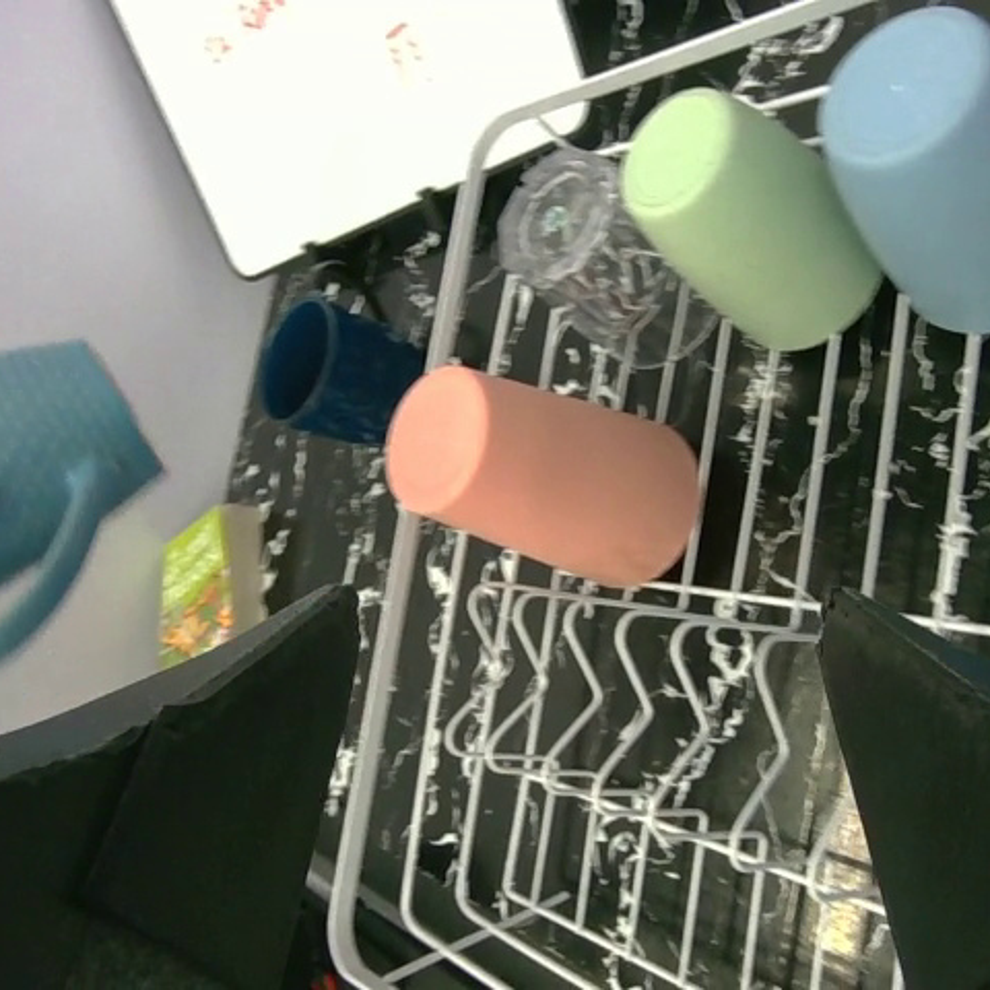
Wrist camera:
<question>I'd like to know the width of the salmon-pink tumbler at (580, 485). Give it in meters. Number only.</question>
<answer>0.067</answer>
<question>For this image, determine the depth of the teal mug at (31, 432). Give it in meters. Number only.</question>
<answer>0.260</answer>
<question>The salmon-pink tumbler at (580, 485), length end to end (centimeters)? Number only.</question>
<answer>14.5</answer>
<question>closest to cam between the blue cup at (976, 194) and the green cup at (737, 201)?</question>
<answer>blue cup</answer>
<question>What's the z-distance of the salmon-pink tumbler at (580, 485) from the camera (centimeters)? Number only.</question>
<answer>33.2</answer>
